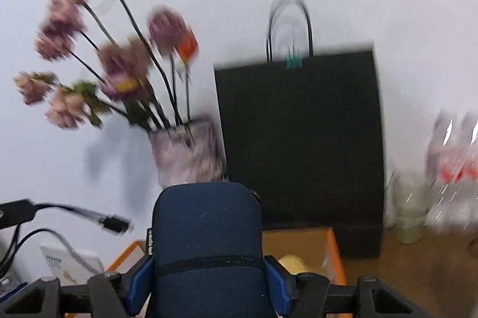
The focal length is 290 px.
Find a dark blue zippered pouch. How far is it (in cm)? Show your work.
Pixel: (208, 224)
Edges: (154, 262), (263, 259)
Span in the image = √((263 − 154)² + (262 − 259)²) = 109 px
Real span ≈ 4.6 cm
Distance = focal length × real span / span in the image = 290 × 4.6 / 109 = 12.2 cm
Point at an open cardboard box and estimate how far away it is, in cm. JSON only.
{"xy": [331, 255], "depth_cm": 33.5}
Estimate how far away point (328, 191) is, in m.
0.401
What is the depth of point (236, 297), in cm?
10.3
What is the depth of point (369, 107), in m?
0.323
